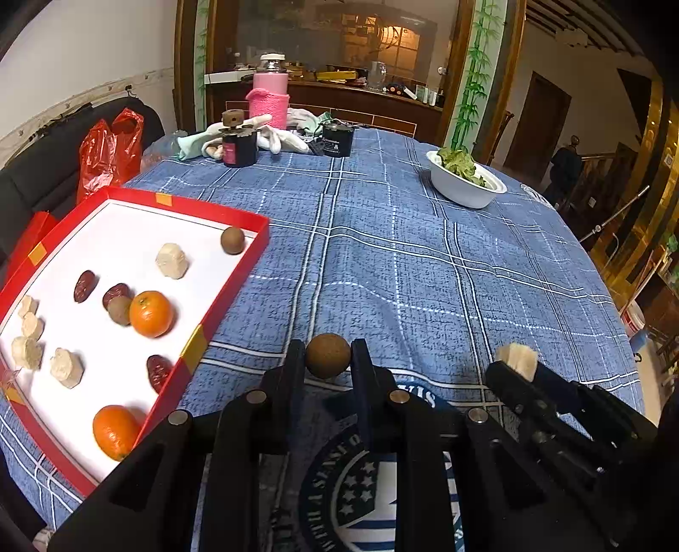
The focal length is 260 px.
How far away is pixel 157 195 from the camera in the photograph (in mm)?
235

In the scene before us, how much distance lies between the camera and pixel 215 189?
30.0 cm

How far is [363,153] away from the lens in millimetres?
449

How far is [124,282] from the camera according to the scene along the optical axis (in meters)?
0.18

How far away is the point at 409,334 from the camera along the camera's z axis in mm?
191

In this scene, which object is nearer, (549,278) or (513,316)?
(513,316)

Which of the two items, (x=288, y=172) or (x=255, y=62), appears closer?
(x=288, y=172)

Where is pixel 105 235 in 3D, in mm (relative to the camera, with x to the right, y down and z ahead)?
(-253, -49, 216)

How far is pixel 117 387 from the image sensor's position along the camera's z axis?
122 mm

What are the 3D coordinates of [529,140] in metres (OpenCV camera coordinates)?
(3.367, -2.291, 2.903)

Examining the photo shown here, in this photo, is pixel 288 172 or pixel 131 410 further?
pixel 288 172

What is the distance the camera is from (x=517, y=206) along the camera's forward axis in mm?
423

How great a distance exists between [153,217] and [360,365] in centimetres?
27.8

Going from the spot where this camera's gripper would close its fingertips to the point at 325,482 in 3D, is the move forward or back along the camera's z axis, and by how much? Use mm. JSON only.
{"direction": "back", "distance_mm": 20}

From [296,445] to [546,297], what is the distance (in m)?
0.33

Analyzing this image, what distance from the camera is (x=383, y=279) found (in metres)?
0.23

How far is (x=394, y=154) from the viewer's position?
0.47 m

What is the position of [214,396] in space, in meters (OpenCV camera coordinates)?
(-0.069, 0.072, 0.139)

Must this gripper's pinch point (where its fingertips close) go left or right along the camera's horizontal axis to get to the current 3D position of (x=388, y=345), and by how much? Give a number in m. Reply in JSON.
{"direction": "right", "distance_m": 0.044}

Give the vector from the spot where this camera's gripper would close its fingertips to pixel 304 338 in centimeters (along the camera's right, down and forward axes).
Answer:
(-1.5, 0.6, 4.4)

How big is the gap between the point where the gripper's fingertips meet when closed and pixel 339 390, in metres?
0.04

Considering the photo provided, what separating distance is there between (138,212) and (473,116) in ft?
4.67

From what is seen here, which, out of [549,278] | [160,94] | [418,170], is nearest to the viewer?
[549,278]

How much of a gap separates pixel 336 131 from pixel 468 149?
1.11m

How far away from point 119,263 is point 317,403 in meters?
0.22

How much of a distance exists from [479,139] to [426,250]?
122.0 centimetres

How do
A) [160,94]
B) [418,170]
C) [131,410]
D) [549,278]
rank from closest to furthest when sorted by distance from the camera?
[131,410], [549,278], [418,170], [160,94]
